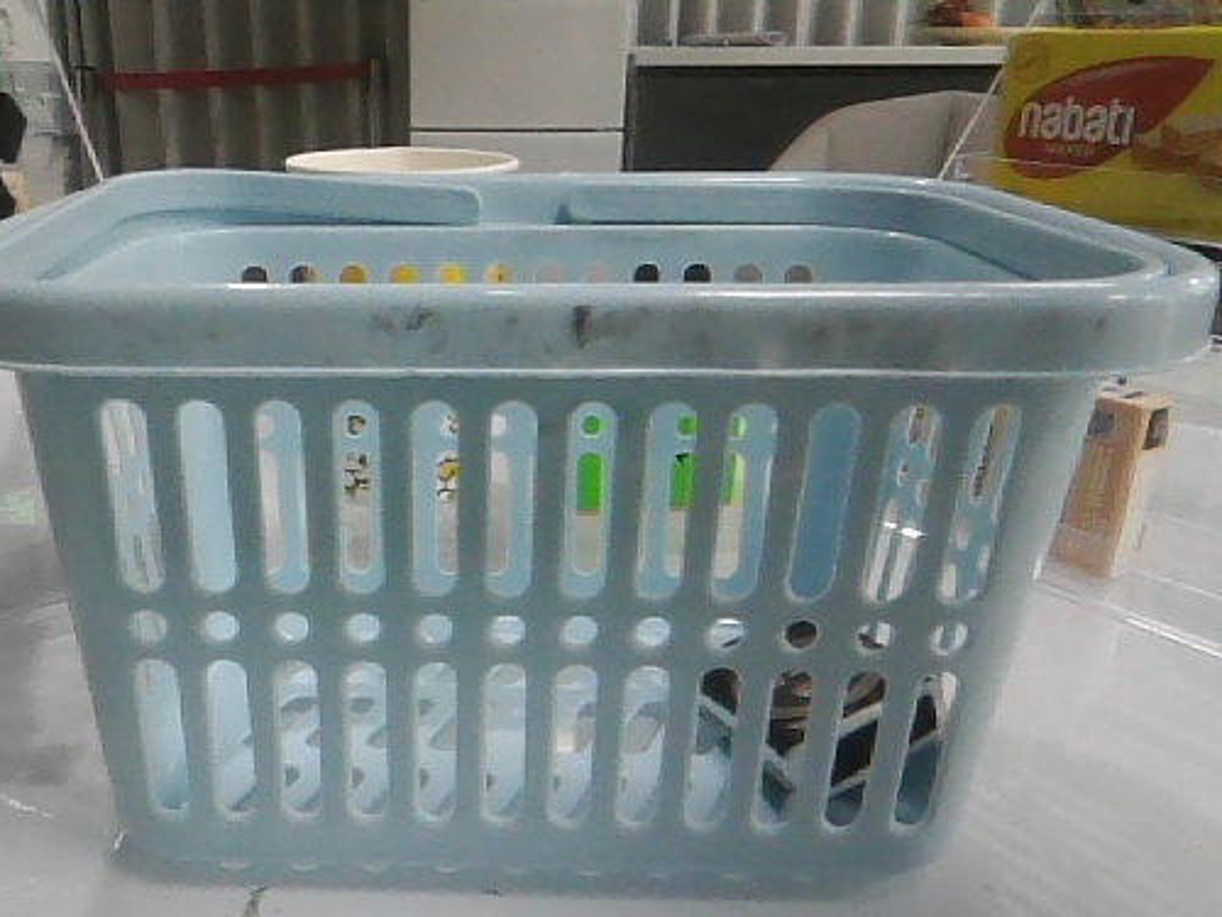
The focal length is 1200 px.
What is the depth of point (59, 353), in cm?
26.7
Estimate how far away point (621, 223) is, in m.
0.460
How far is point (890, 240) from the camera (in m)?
0.444
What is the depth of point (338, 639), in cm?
32.1
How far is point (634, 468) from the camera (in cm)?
29.3
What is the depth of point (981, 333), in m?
0.258
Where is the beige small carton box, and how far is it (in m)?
(1135, 426), 0.523 m
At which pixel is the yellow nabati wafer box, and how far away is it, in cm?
(1127, 125), 58.2 cm
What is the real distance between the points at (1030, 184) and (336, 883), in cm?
52.5
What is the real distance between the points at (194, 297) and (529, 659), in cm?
12.7
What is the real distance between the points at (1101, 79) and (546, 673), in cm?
48.1
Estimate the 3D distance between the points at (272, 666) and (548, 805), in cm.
8.8
